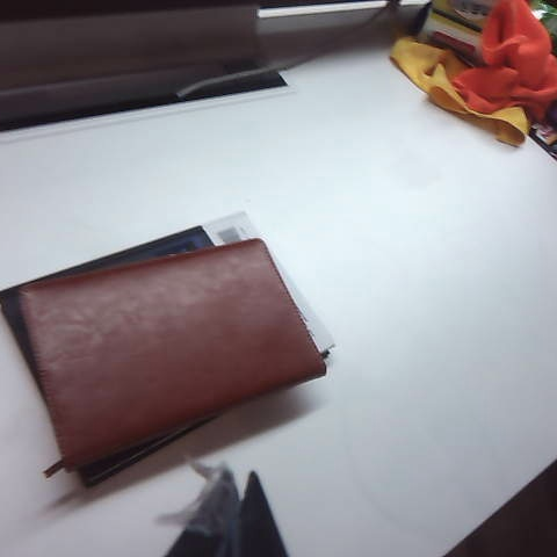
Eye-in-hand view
**Question:** Would the black book @ (129, 254) survive a crop that discards everything to the right of the gripper?
[A] yes
[B] no
**Answer:** [A]

**Question:** Taking x to grow rightward, would the offset dx = x_centre - x_object for the red book @ (168, 341) be positive or negative?
[A] negative
[B] positive
**Answer:** [B]

**Question:** If the left and right halves of the photo were swapped, would the red book @ (168, 341) end up in the right half?
[A] yes
[B] no
**Answer:** [A]

